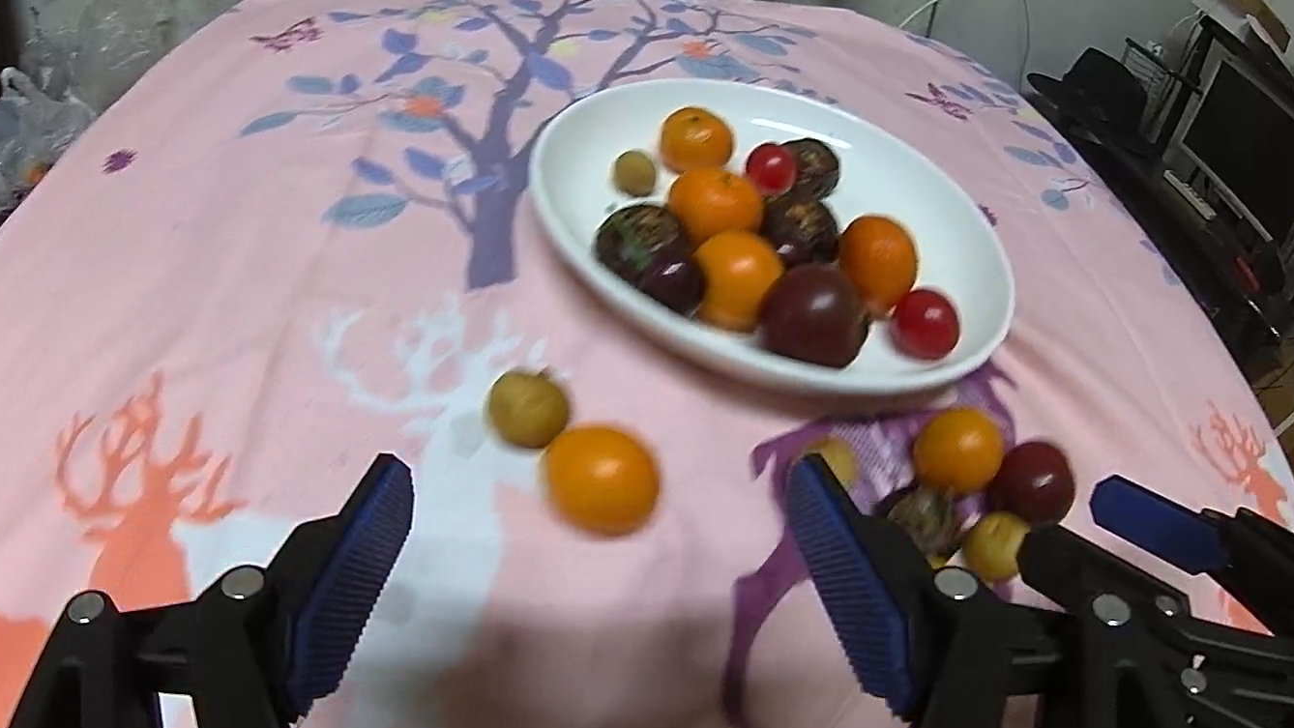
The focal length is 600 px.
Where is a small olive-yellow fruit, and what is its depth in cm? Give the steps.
Pixel: (527, 408)
Edges: (498, 437), (555, 380)
Apparent size = sqrt((555 - 498)^2 + (437 - 380)^2) = 81 px
Real size: about 2.8 cm
Depth = focal length * real size / apparent size = 600 * 2.8 / 81 = 20.7 cm
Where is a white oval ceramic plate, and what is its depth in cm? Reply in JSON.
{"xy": [975, 218], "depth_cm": 29.4}
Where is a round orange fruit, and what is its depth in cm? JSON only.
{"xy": [602, 480], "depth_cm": 17.2}
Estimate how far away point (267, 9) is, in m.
0.479
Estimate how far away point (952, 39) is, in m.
0.989
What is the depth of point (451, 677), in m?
0.147
